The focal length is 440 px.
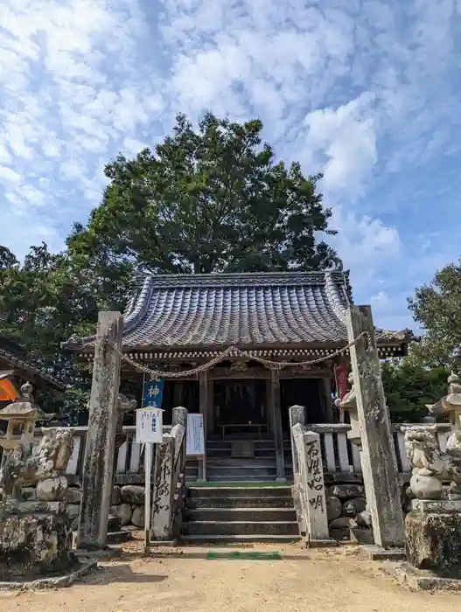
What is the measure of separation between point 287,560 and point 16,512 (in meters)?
3.58

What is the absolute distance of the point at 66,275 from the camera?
22.5 meters

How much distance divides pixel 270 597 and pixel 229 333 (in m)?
8.31

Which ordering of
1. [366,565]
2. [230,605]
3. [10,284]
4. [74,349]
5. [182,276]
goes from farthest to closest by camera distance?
[10,284]
[182,276]
[74,349]
[366,565]
[230,605]

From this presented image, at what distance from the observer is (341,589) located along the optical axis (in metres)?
4.61

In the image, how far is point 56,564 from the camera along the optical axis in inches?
193

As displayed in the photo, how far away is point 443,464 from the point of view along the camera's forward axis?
5031mm

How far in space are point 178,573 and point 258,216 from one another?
22004mm

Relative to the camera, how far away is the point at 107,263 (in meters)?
23.9

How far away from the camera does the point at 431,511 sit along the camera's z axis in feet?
15.7

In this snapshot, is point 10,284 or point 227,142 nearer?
point 10,284

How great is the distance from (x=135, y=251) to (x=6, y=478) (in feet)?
66.8

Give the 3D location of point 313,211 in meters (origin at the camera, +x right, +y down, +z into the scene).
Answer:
(5.03, -5.75, 26.59)

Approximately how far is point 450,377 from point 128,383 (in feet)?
44.1

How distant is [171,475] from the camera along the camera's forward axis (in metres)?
7.66

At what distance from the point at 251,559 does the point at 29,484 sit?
3.20m

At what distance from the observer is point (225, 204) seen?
25.1m

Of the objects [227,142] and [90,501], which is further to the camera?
[227,142]

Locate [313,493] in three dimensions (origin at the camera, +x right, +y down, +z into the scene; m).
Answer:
(1.38, 3.11, 7.27)

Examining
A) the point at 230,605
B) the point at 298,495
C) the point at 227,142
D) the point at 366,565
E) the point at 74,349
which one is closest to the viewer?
the point at 230,605

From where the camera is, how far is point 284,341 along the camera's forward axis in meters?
11.2

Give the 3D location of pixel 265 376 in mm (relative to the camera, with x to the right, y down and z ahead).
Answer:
(1017, 2046, 12766)

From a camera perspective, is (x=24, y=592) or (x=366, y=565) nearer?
(x=24, y=592)
